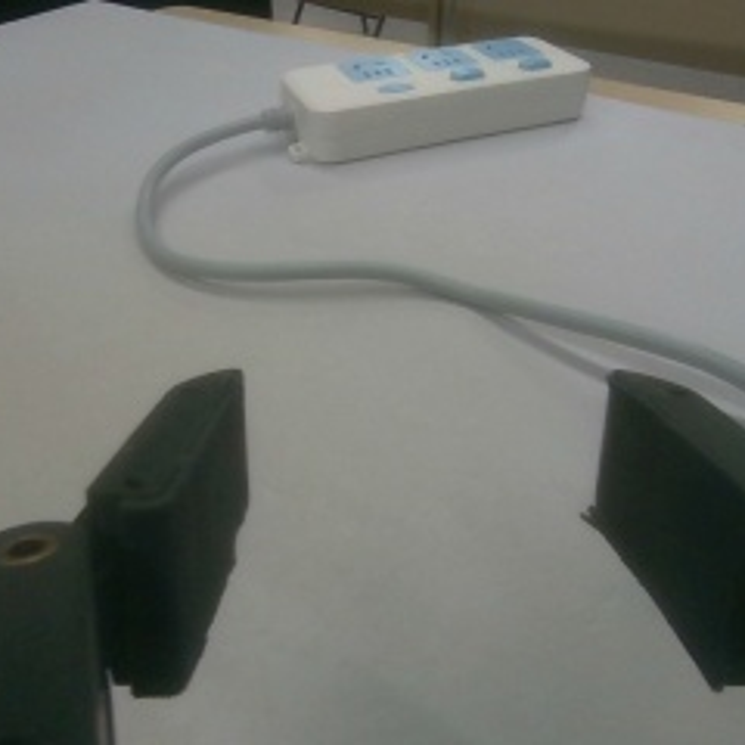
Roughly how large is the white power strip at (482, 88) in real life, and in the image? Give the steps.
Physical span ≈ 16.6 cm
Endpoints: (294, 119), (588, 72)
Span in the image = √((588 - 294)² + (119 - 72)²) = 298 px
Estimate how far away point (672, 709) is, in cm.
14.8
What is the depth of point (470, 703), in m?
0.150
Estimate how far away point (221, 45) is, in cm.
51.1
